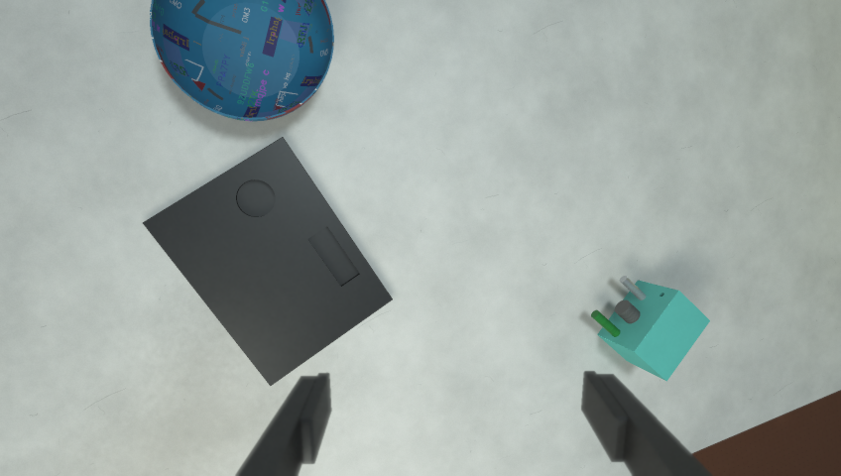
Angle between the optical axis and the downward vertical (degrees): 16°
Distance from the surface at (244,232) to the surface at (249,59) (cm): 14.1cm
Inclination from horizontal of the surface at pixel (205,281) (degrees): 0°
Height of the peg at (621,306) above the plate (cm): 1.7cm
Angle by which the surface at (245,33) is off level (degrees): 0°
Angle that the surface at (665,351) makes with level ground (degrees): 0°
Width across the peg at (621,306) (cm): 1.7cm
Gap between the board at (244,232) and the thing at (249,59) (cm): 2.1cm
